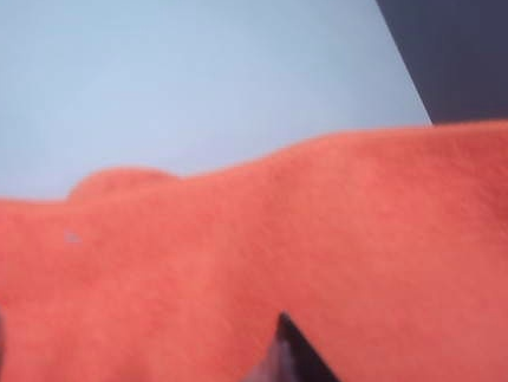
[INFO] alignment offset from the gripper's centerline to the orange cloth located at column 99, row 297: Left 0.8 in, then down 2.1 in.
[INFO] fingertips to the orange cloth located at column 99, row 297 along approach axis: 2.3 in.
